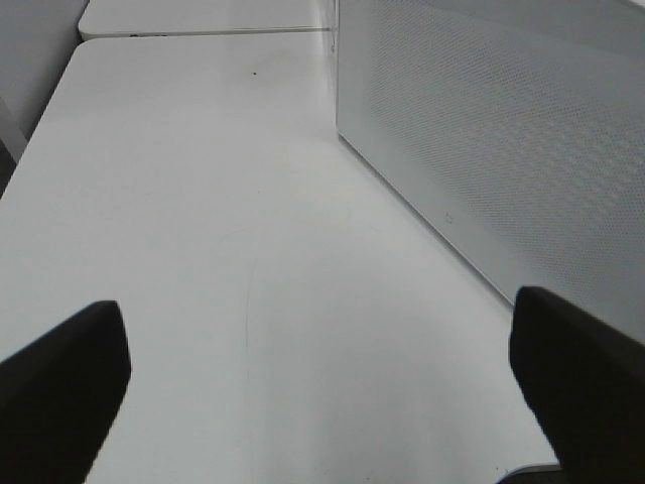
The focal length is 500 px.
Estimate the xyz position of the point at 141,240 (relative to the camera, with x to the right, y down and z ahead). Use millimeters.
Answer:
(-169, 19, 473)

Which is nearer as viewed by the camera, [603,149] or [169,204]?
[603,149]

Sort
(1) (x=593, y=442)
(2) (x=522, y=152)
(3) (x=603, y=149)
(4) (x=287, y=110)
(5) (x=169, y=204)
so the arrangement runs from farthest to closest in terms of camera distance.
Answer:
1. (4) (x=287, y=110)
2. (5) (x=169, y=204)
3. (2) (x=522, y=152)
4. (3) (x=603, y=149)
5. (1) (x=593, y=442)

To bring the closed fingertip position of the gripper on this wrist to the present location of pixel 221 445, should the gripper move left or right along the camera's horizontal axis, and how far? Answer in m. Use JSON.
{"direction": "left", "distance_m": 0.069}

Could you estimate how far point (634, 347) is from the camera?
3.53 inches

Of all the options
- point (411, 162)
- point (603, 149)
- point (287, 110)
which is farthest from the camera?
point (287, 110)

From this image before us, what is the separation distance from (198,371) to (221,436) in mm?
54

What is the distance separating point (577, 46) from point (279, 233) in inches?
11.53

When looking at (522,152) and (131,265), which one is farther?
(131,265)

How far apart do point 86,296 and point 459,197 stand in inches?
12.92

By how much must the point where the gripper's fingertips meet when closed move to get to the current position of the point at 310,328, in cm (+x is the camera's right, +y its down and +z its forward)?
(-0.8, 5.7, 28.8)

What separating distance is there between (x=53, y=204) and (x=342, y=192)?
0.29m

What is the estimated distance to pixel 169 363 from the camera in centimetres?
39.1

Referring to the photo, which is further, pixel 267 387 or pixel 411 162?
pixel 411 162

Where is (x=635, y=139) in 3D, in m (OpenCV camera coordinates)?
(0.161, -0.041, 0.257)

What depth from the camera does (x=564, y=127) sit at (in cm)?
29.3

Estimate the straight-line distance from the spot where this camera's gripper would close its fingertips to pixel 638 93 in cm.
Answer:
22.1

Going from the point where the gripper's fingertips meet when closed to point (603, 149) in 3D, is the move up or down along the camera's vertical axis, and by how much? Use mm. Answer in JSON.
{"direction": "up", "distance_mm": 70}

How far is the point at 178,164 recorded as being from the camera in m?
0.54

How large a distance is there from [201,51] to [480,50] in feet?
1.53

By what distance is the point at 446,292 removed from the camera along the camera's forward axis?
0.43 meters

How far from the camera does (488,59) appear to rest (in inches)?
12.74

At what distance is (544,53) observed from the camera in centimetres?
28.5

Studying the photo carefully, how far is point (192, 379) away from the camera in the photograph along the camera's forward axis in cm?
38.2

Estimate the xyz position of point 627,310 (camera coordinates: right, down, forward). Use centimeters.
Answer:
(18.5, 5.4, 30.3)

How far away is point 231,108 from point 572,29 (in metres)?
0.42

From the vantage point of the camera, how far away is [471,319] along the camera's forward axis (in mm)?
412
